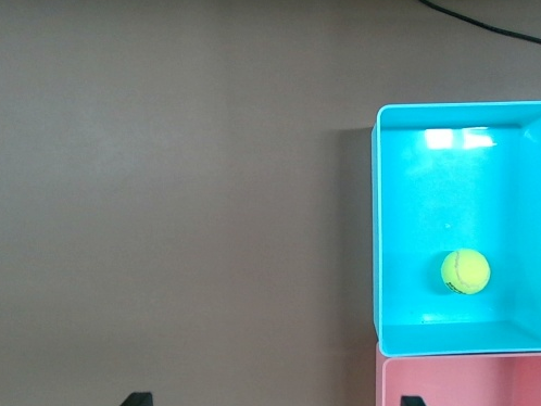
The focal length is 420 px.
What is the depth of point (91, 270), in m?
0.641
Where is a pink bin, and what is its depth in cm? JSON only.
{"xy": [492, 403], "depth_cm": 67.9}
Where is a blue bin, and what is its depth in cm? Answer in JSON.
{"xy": [470, 175], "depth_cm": 63.4}
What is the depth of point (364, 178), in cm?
63.2
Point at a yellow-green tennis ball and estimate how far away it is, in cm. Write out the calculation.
Position in the image: (465, 271)
Edge pixels: (441, 271), (489, 271)
Size in the image = 489 - 441 = 48 px
True size ~ 6.5 cm
Distance = focal length * true size / size in the image = 420 * 6.5 / 48 = 56.9 cm
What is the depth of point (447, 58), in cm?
61.1
